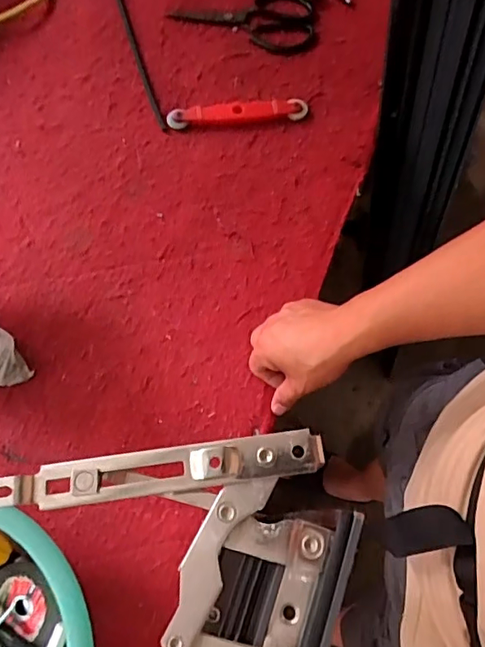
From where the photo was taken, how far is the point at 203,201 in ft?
2.223

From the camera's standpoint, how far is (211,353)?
616 millimetres

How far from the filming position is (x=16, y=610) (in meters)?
0.496

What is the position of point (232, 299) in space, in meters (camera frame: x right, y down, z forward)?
(-0.012, -0.030, 0.623)

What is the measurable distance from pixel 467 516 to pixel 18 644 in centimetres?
43.7

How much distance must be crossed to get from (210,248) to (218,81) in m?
0.304

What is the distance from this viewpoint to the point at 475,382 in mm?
584

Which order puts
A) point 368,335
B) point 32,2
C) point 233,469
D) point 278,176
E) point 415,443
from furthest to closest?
point 32,2 > point 278,176 > point 415,443 > point 368,335 > point 233,469

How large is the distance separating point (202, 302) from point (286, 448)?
39.5 cm

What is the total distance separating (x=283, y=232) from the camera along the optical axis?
0.675m

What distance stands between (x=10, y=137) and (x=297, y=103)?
41.0 cm

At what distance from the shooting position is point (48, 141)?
715mm

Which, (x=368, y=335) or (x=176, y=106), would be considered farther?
(x=176, y=106)

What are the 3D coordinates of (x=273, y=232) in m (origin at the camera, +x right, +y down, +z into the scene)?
(0.040, -0.120, 0.673)

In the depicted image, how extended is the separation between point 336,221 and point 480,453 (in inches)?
15.23

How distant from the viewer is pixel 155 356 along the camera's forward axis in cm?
61.4

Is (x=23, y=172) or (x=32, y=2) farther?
(x=32, y=2)

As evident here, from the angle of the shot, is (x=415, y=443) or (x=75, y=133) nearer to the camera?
(x=415, y=443)

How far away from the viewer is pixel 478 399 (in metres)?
0.557

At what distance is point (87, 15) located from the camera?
2.623 feet

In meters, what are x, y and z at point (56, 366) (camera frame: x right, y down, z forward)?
(-0.222, 0.052, 0.606)

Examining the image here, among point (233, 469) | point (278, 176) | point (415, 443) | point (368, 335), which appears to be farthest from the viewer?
point (278, 176)

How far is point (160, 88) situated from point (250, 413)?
491mm
